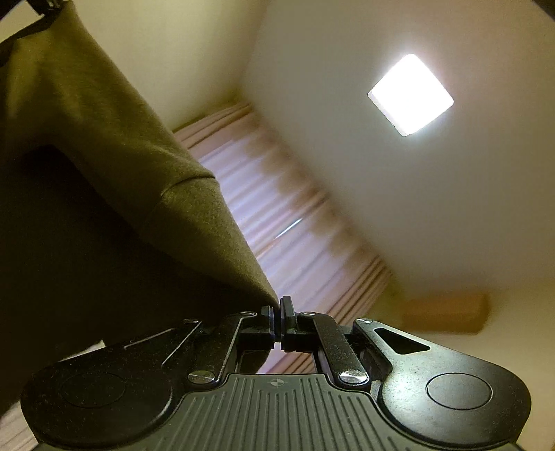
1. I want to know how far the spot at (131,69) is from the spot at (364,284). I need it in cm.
276.3 cm
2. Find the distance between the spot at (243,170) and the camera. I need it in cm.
239.9 cm
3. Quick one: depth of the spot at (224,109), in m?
2.506 m
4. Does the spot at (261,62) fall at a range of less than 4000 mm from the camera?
Yes
